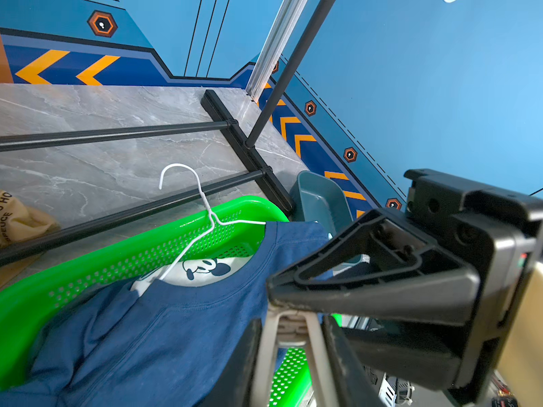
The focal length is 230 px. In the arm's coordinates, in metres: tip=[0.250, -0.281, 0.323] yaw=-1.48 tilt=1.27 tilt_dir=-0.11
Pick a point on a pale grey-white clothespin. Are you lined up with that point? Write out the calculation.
Pale grey-white clothespin: pixel (288, 338)
Spot straight below the gripper: (293, 328)
Gap right in the image ≈ -0.002 m
Gap up in the image ≈ -0.003 m
Image right, in the arm's axes = (cos(yaw), sin(yaw)) = (cos(-1.48), sin(-1.48)) = (0.091, -0.996)
Image up, in the arm's axes = (-sin(yaw), cos(yaw)) = (0.996, 0.091)
Move = gap right × image right + gap up × image up = -0.002 × (0.091, -0.996) + (-0.003) × (0.996, 0.091) = (-0.003, 0.002) m
Goal = tip + move = (0.250, -0.281) + (-0.003, 0.002) = (0.247, -0.279) m
Length of the move = √((-0.003)² + 0.002²) = 0.004 m
Lined up (within 0.02 m)? 0.004 < 0.02, so yes
